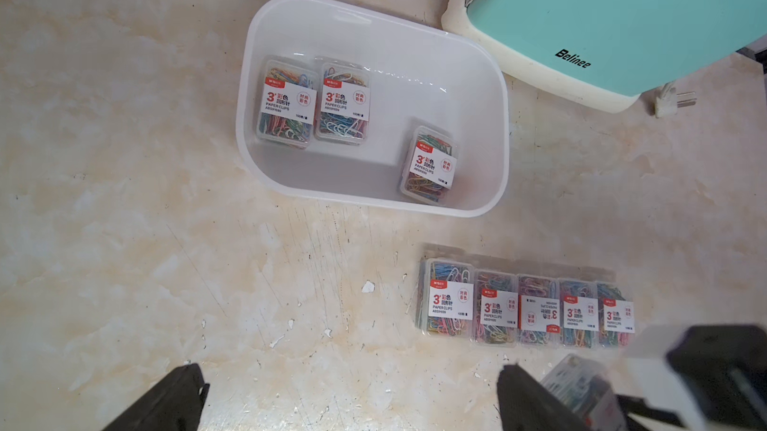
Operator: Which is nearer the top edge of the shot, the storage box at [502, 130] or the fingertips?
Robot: the storage box at [502, 130]
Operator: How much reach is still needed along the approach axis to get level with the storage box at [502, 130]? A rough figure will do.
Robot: 0.24 metres
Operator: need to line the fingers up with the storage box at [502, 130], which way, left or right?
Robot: right
